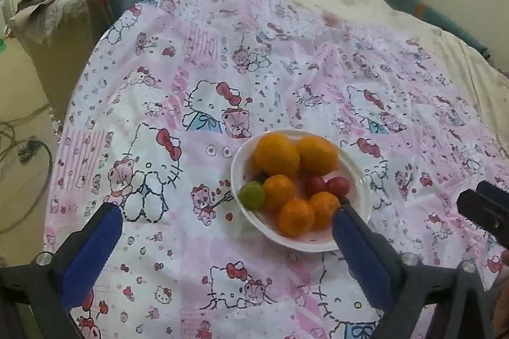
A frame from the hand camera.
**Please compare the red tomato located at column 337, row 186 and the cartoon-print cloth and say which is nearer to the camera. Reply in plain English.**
The red tomato is in front.

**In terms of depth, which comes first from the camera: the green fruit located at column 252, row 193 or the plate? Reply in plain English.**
Looks like the green fruit.

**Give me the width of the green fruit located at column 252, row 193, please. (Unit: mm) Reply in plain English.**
I'd say 29 mm.

